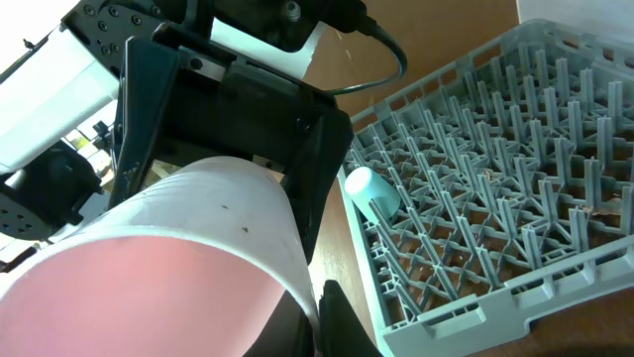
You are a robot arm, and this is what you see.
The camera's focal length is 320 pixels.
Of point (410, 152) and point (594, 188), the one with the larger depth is point (410, 152).
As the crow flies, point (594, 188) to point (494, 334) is 23 centimeters.
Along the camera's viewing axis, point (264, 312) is 11 centimeters out.
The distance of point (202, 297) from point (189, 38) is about 12 centimeters.
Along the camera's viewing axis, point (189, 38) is 15 centimeters out.
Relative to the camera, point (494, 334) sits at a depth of 36 centimeters.
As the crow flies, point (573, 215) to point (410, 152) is 33 centimeters.
